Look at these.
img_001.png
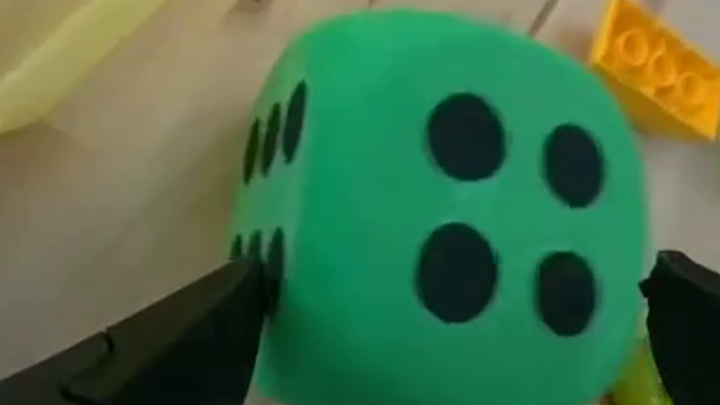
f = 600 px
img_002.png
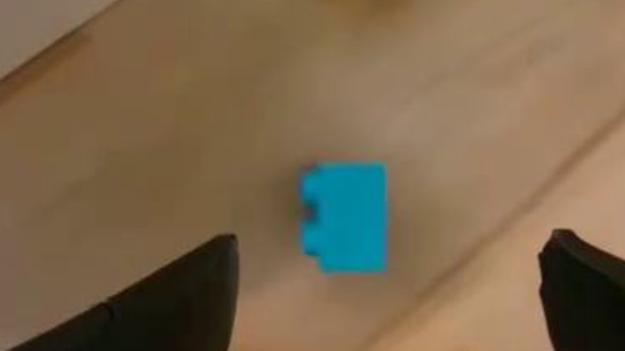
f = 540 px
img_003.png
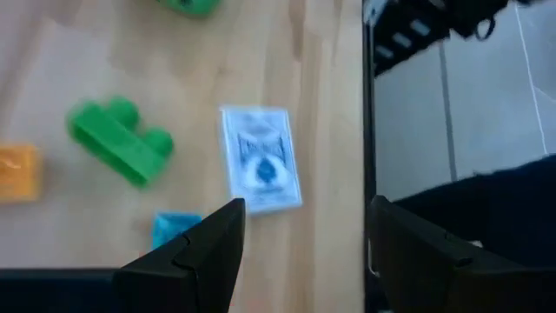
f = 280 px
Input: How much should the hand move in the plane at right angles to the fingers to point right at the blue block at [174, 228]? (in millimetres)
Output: Left by 85 mm, down by 57 mm.
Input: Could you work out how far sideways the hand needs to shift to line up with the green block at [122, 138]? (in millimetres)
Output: Left by 114 mm.
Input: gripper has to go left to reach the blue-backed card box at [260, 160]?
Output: Yes.
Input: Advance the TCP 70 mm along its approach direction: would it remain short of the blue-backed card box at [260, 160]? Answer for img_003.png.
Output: Yes.
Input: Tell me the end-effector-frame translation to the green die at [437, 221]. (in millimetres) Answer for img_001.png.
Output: Left by 3 mm, up by 12 mm, back by 1 mm.
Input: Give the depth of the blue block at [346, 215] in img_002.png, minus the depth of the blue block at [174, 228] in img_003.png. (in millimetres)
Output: -39 mm.
